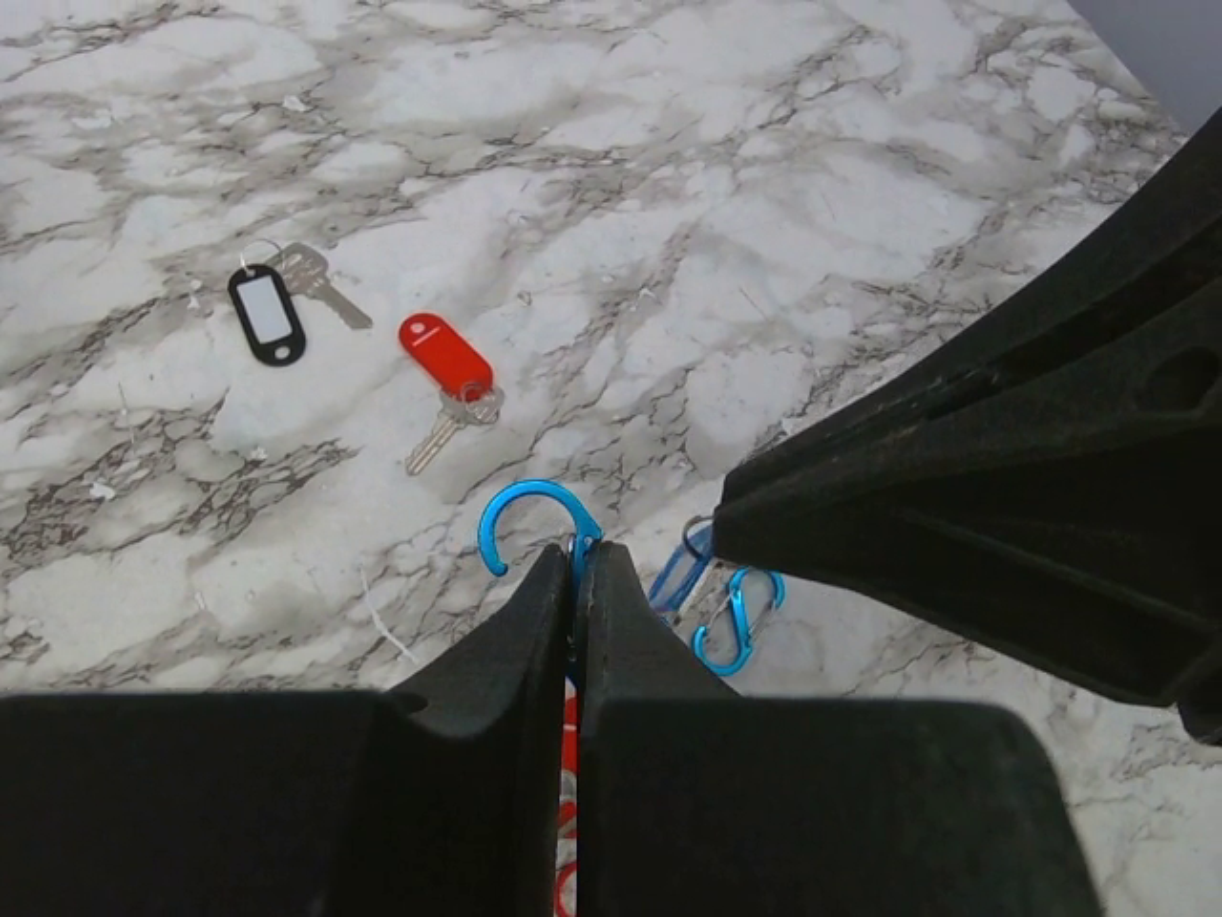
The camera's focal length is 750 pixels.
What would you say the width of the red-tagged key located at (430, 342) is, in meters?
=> A gripper closing on the red-tagged key located at (430, 342) needs an opening of about 0.021 m.
